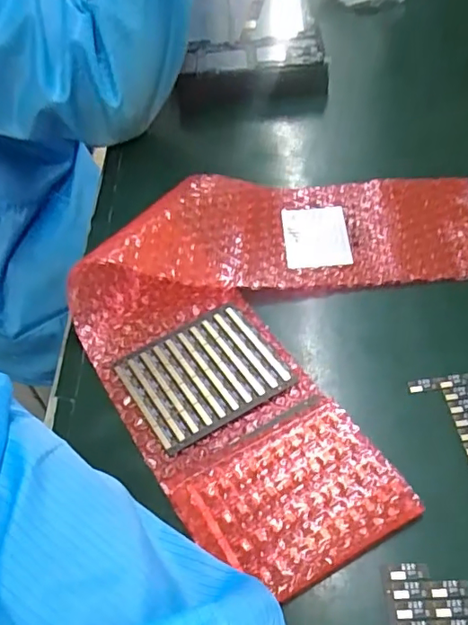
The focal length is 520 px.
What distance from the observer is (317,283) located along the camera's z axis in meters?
0.401

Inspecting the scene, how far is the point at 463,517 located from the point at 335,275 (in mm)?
198

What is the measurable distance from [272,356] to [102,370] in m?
0.119

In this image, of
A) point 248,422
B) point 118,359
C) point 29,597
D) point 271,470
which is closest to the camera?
point 29,597

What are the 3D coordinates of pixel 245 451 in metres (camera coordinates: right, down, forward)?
(0.007, 0.086, 0.304)

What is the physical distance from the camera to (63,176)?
732 mm

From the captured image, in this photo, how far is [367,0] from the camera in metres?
0.691

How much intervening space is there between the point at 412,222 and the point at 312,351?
0.147 m

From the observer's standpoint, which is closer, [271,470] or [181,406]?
[271,470]

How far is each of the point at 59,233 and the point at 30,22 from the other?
0.263 metres

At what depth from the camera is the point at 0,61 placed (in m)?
0.494

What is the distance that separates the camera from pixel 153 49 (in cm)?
49.6

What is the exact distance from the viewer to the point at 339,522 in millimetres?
265

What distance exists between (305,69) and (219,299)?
0.303 m

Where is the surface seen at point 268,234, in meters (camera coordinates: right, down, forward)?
(0.028, -0.053, 0.438)

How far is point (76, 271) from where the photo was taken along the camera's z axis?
1.270 ft

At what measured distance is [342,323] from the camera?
378 mm

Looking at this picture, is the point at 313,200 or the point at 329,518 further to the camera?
the point at 313,200

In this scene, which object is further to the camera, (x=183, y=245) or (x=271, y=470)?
(x=183, y=245)

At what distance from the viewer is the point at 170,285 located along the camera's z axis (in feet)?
1.356

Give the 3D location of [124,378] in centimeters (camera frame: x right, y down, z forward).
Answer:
(-7.5, 4.9, 35.9)

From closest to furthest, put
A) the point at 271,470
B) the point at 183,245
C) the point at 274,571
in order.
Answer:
the point at 274,571 → the point at 271,470 → the point at 183,245
